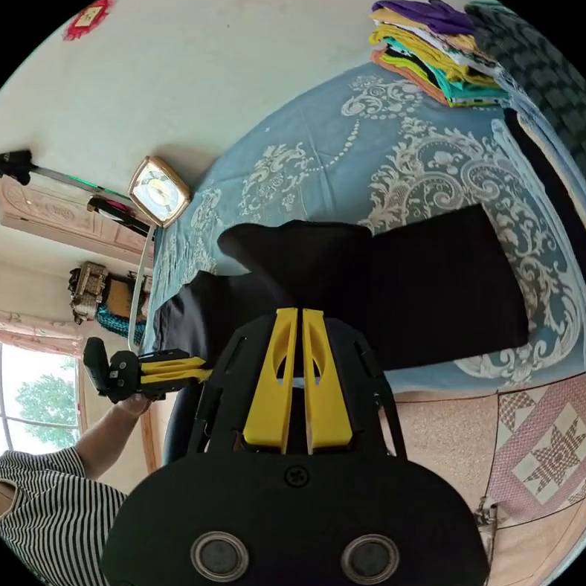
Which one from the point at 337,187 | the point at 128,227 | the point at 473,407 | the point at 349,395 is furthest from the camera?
the point at 128,227

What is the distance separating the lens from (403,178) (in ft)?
0.868

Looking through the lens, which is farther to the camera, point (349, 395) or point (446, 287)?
point (446, 287)

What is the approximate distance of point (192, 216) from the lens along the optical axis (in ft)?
2.586

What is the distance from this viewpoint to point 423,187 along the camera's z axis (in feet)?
0.792

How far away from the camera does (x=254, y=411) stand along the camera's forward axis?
0.204ft

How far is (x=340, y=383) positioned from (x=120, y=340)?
2972mm

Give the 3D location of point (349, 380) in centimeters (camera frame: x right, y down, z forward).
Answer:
(2.2, 3.3, 7.3)

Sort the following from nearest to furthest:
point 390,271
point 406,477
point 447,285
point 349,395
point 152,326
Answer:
point 406,477, point 349,395, point 447,285, point 390,271, point 152,326

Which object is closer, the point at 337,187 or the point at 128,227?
the point at 337,187

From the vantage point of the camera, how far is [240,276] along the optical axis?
0.443 m

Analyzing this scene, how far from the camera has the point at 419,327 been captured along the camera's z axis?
20.1cm

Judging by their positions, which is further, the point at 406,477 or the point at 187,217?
the point at 187,217

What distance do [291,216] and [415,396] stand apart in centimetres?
67.6

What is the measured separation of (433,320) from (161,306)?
78.3cm

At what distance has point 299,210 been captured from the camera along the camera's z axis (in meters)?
0.385

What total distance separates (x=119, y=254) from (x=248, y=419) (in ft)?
7.086

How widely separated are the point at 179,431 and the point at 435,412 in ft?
2.494

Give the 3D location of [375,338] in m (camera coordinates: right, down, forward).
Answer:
(0.099, 0.053, 0.231)

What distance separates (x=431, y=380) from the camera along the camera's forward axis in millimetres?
188

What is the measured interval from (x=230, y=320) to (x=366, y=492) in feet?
1.365

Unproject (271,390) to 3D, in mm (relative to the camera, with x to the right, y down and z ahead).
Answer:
(-8, 35, 70)

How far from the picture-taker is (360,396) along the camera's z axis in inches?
2.63
